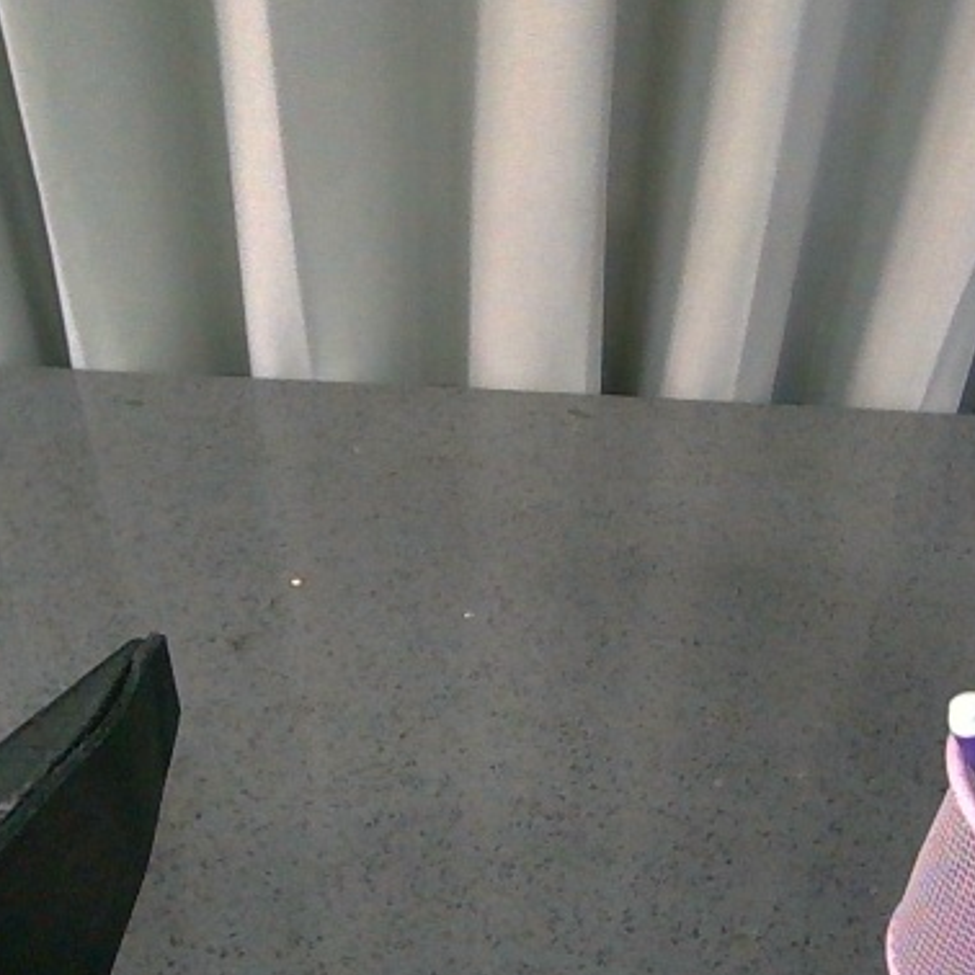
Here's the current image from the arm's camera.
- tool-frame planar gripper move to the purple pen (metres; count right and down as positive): [+0.130, +0.139]
